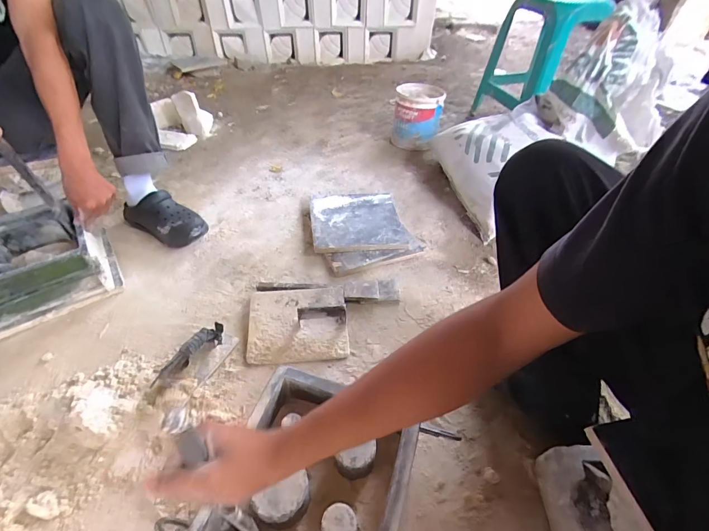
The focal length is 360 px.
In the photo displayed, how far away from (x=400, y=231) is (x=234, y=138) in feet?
2.535

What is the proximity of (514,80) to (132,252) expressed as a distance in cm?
195.8

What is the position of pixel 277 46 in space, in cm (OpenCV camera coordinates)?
(-38.8, -110.3, 181.5)

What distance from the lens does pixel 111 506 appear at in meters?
0.546

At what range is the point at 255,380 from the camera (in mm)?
694

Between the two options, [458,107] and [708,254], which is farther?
[458,107]

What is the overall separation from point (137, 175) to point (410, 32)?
229.5 cm

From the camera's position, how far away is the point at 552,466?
540 mm

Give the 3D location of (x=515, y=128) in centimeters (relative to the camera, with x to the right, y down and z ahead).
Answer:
(46.1, -39.6, 103.9)

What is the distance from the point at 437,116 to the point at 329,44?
100.1 cm

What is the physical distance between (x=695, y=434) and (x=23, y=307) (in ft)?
3.575

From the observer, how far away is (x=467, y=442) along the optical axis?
626 mm

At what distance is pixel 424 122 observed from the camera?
1349 mm

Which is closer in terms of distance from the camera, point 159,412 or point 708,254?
point 708,254

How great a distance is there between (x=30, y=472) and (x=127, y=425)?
0.137 m

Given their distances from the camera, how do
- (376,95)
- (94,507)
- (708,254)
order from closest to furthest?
(708,254), (94,507), (376,95)

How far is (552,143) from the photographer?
0.455m

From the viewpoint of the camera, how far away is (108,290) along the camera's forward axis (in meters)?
0.776

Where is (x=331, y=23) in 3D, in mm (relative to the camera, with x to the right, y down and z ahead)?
(-114, -1219, 1820)

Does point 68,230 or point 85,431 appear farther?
point 68,230

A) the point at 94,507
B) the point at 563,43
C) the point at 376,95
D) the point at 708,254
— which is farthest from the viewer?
the point at 376,95

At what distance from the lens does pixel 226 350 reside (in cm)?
72.2

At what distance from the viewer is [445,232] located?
103.6cm
